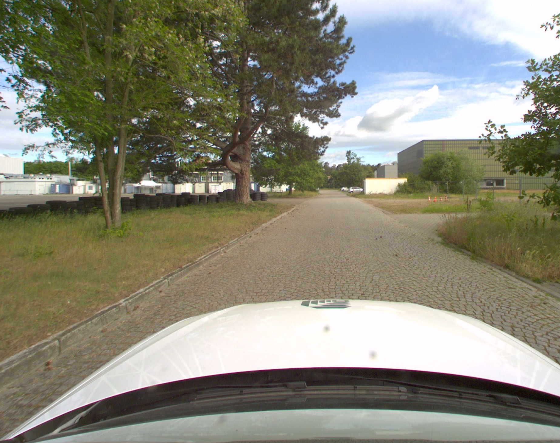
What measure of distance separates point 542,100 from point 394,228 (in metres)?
5.94

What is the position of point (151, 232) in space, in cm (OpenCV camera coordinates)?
(-359, 25, 915)

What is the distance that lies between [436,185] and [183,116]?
130 feet

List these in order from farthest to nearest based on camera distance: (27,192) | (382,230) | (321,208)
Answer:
(27,192)
(321,208)
(382,230)

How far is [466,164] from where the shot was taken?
4021cm

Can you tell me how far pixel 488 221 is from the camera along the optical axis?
909 cm

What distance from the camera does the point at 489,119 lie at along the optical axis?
6.22 metres

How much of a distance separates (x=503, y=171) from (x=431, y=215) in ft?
27.2

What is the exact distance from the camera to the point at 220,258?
726cm

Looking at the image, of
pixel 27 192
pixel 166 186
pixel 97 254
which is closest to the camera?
pixel 97 254

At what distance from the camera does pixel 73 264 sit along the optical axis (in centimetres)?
574

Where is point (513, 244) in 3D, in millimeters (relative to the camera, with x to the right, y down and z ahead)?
(4902, 499, 5652)

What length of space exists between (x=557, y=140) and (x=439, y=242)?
147 inches

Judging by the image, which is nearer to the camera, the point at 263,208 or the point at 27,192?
the point at 263,208

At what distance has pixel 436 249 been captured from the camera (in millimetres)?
7119

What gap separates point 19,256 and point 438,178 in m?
43.8

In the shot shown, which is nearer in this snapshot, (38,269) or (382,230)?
(38,269)

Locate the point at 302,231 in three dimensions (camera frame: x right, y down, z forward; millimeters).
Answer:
(866, 322, 10503)

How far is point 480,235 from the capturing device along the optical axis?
279 inches

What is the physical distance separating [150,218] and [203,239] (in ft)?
18.6

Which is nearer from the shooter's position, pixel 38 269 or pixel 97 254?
pixel 38 269

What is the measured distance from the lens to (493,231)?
7.27 metres

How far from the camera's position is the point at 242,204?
1961 centimetres
